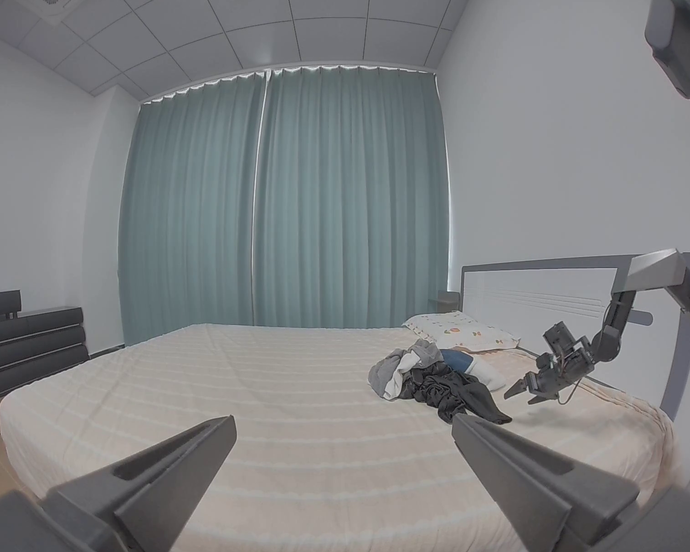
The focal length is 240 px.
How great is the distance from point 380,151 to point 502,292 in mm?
1555

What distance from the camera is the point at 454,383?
62.5 centimetres

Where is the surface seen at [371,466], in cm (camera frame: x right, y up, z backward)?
(5.2, -35.4, -35.6)

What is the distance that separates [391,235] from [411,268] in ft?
1.095

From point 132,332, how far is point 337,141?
284.6 cm

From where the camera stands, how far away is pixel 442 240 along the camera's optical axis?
2016 mm

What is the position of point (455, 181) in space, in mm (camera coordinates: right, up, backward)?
(927, 814, -1842)

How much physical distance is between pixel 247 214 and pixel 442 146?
6.164 feet

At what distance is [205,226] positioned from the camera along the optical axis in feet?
6.503

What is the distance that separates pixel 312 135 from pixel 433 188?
117.4 centimetres

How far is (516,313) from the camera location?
103.5 cm

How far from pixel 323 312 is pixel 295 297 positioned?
271 mm

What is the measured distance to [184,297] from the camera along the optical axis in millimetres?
1982

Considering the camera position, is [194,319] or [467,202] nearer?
[467,202]

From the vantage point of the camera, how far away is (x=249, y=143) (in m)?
1.983

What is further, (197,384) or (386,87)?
(386,87)

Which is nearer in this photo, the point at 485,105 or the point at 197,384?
the point at 197,384

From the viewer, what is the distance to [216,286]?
198.1cm

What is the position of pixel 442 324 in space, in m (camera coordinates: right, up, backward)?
(0.550, -0.265, -1.251)

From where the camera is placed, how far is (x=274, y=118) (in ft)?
6.520

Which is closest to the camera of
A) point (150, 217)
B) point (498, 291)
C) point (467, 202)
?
point (498, 291)

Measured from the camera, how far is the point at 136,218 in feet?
6.465

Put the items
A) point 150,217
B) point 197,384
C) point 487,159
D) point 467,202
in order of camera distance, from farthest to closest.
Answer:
point 150,217 > point 467,202 > point 487,159 > point 197,384
